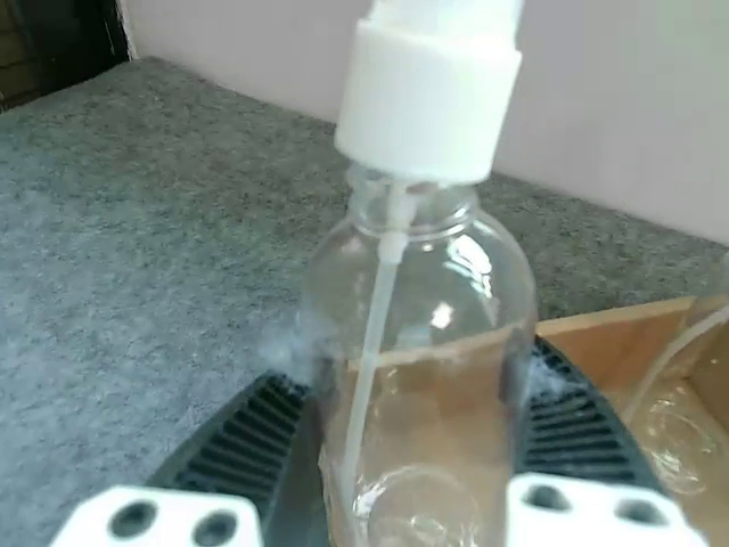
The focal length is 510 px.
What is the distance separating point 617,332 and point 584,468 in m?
0.105

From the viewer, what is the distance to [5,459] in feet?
0.574

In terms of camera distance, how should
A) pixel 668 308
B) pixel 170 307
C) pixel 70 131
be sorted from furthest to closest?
pixel 70 131
pixel 170 307
pixel 668 308

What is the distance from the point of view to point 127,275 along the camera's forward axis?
0.239 metres

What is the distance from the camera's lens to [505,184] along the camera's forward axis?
0.981ft

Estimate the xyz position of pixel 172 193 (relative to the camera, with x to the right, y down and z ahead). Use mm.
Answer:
(-106, -44, 285)

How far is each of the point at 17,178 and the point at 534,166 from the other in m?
0.294

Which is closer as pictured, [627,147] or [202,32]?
[627,147]

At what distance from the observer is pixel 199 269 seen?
244 millimetres

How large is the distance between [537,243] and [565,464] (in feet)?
0.631

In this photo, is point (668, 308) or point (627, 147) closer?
point (668, 308)

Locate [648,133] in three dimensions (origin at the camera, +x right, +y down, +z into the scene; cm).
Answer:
(14.1, -6.8, 25.5)

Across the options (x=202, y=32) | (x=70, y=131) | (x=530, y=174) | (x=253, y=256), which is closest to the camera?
(x=253, y=256)

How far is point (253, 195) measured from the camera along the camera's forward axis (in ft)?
0.939

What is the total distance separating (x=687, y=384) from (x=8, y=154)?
1.222ft

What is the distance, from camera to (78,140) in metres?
0.319

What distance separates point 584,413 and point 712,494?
0.117 m

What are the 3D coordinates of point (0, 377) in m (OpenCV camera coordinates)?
(-0.140, 0.041, 0.198)

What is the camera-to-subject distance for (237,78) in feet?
1.216

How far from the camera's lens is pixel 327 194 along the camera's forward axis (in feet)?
0.947

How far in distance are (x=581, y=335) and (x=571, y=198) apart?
5.64 inches

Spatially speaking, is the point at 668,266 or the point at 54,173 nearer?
the point at 668,266

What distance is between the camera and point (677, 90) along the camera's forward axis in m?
0.237
